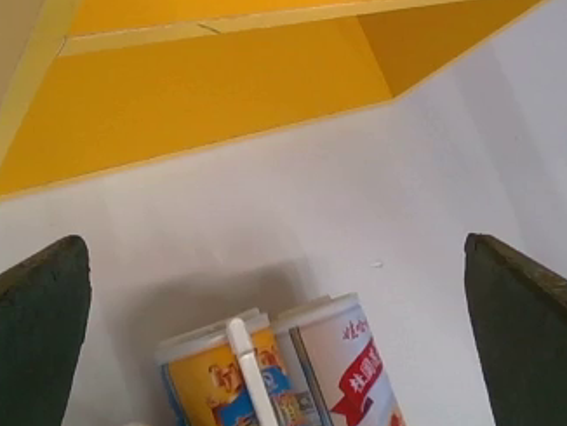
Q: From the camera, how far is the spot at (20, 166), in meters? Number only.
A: 0.38
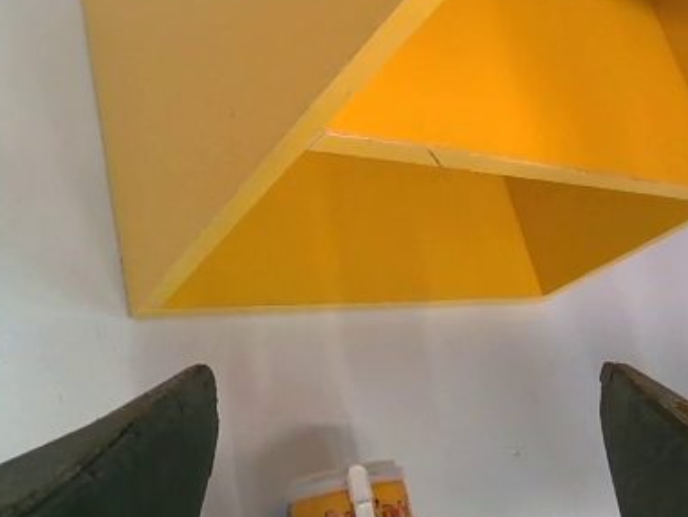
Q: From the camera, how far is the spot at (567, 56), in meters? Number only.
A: 0.38
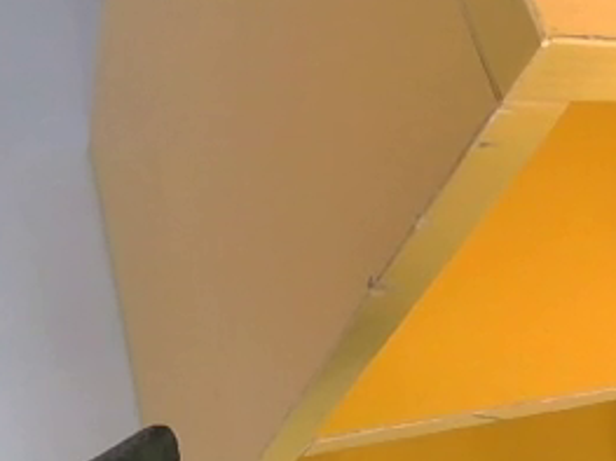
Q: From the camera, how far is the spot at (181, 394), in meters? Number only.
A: 0.34
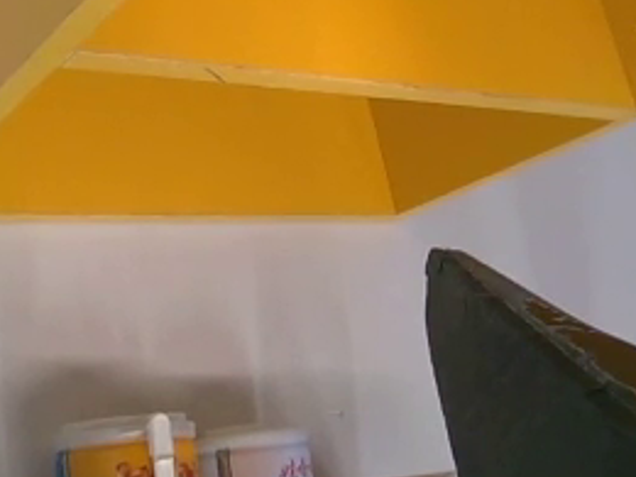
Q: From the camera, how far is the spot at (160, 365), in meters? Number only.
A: 0.51
